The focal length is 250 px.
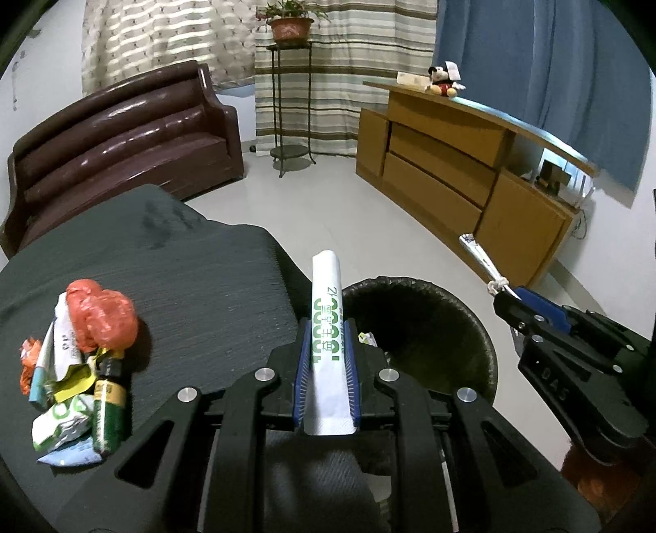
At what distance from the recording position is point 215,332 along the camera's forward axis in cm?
15.5

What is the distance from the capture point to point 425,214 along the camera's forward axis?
1216 millimetres

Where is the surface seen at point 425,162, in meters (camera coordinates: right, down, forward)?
(0.455, -0.486, 1.080)

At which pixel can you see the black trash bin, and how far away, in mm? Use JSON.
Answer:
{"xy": [450, 311], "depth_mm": 296}

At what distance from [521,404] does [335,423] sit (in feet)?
2.975

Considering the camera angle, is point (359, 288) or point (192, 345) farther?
point (359, 288)

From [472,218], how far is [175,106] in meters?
2.112

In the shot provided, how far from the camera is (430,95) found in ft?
2.636

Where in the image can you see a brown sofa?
[114, 140]

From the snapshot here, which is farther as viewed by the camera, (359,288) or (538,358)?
(359,288)

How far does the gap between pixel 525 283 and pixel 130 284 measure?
110.5 cm

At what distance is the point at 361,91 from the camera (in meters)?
1.522

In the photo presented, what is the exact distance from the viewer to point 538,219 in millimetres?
639

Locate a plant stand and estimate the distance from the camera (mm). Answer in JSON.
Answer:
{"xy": [292, 151], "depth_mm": 1701}

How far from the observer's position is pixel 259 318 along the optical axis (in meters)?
0.165

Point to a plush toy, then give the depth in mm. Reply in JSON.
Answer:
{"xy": [443, 80], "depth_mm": 914}

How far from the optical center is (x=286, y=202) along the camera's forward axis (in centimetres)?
142.1

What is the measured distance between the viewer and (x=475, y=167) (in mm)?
828

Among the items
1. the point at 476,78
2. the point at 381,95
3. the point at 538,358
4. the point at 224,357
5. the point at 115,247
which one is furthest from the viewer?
the point at 381,95

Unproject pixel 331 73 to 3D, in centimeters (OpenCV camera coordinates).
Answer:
(1.5, -141.0, 148.1)

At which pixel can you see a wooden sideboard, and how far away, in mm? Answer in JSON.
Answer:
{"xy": [450, 163], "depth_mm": 939}

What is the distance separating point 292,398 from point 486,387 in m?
0.254

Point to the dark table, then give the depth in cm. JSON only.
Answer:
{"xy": [185, 279], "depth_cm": 18.9}
